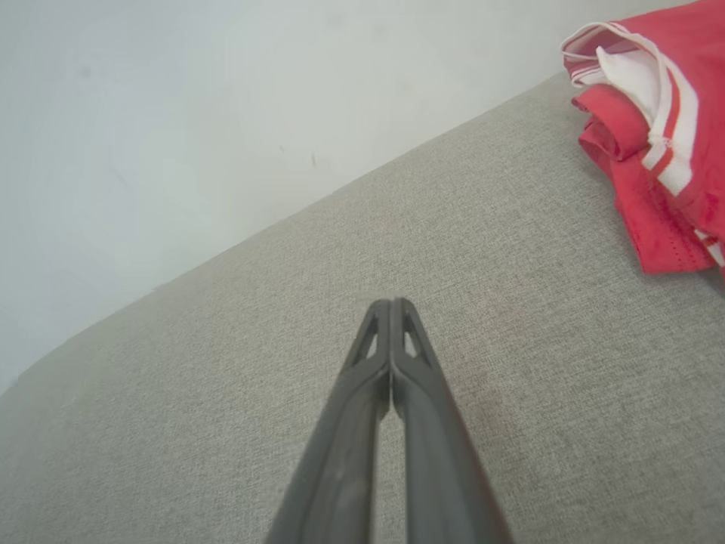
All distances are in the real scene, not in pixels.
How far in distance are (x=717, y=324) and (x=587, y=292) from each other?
0.05 metres

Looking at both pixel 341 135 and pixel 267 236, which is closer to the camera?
pixel 267 236

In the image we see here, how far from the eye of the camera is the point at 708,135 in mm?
130

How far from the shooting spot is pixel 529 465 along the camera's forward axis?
12.3 cm

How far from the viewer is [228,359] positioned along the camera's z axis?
0.26 m

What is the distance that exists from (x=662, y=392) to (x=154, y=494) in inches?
9.88

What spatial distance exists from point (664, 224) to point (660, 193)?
17 mm

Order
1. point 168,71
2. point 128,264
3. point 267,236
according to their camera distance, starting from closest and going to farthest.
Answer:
point 267,236 < point 168,71 < point 128,264

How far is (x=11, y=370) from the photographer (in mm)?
830

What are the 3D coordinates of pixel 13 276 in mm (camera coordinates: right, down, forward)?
(-620, 9, 710)

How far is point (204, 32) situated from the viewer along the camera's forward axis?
0.51 m

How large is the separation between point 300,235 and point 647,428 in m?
0.31

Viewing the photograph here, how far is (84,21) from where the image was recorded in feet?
1.67

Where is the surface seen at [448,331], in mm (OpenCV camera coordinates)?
(43, 30, 182)

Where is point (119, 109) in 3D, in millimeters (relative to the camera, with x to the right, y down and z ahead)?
(-335, -224, 561)

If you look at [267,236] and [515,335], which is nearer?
[515,335]

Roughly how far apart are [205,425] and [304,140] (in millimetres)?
447

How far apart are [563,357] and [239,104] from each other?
1.791ft

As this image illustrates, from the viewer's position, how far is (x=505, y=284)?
0.18 metres

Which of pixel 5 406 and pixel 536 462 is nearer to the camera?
pixel 536 462

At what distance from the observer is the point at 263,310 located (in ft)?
0.93

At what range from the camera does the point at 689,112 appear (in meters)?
0.13

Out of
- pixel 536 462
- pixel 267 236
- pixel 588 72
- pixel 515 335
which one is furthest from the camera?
pixel 267 236
